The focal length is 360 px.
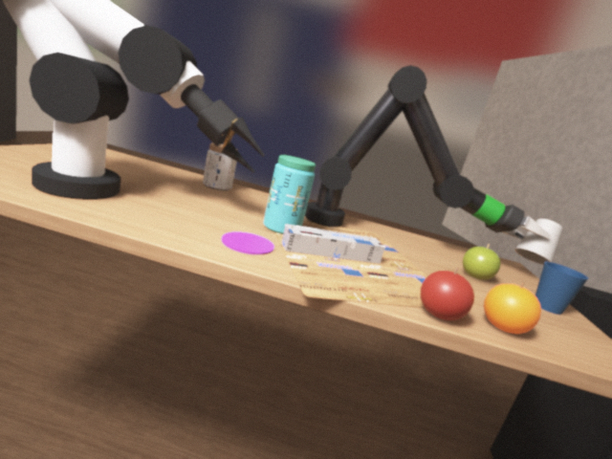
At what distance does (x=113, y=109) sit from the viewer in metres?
0.666

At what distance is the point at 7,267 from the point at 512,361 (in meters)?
2.311

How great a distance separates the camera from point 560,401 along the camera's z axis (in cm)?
129.5

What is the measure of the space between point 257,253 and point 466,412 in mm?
1584

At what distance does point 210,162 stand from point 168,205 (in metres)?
0.228

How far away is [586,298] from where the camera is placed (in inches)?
47.20

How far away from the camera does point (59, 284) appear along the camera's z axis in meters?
1.869

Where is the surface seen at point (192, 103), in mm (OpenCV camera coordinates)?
(-211, -234, 679)

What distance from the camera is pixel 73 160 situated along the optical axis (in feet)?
2.119

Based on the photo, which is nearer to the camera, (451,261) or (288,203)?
(288,203)

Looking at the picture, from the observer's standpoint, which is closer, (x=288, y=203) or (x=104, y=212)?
(x=104, y=212)

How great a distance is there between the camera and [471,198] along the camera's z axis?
82.7 cm

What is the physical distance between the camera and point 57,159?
648 millimetres

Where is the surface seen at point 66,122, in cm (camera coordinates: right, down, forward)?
(-41.1, -18.3, 62.6)

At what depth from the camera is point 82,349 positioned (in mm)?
1488

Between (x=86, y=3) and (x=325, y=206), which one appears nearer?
(x=86, y=3)

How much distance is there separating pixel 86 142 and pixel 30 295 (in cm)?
149.3
